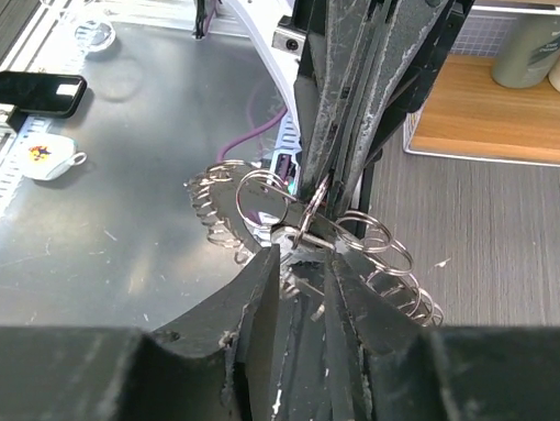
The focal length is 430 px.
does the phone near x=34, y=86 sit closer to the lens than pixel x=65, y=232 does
no
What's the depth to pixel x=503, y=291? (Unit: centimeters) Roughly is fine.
50
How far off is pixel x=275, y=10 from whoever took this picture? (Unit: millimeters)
459
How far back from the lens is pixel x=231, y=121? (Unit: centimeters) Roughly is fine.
63
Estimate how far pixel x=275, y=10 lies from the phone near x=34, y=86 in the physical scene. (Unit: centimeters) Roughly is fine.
41
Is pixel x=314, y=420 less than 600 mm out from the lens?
yes
